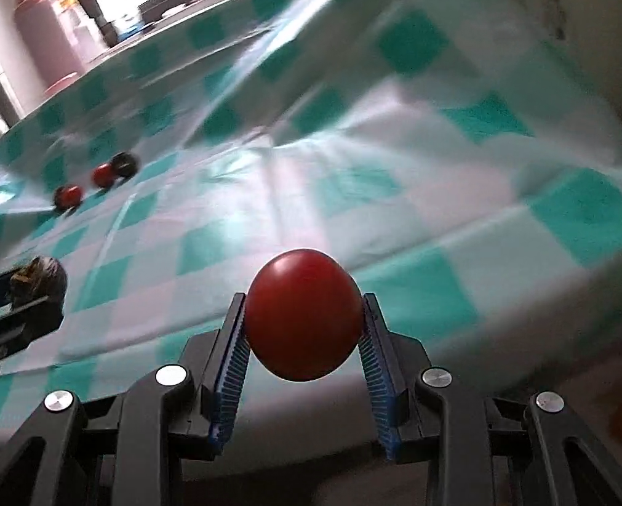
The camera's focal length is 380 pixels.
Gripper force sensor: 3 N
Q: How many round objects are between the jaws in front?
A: There is one round object between the front jaws.
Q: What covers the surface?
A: A green, pink and white checkered cloth
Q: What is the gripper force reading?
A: 3 N
Q: What is the distance between the camera and point [26, 468] (m)?
A: 0.047
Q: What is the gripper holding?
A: A smooth, round red object, like a tomato
